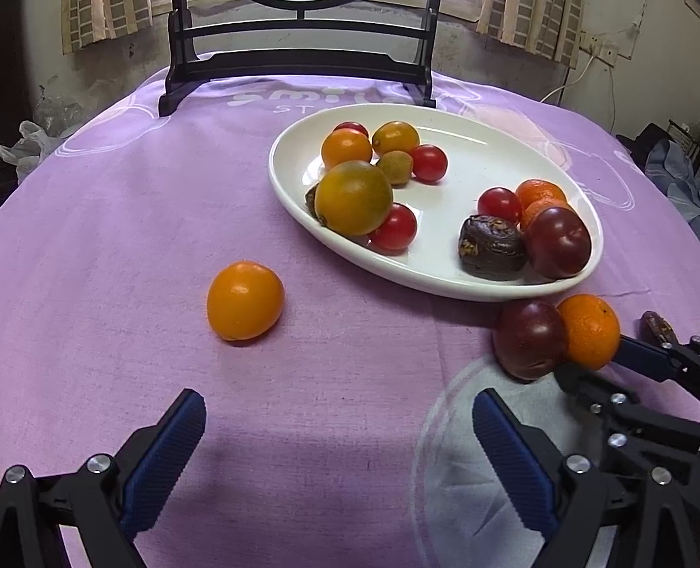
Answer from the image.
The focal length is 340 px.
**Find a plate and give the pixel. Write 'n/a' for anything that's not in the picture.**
(454, 281)

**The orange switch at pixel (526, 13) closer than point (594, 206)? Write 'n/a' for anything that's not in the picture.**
n/a

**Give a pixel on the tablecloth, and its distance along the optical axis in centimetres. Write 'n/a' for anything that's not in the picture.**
(67, 322), 14.7 cm

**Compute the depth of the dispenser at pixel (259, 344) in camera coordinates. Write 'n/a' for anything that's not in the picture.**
n/a

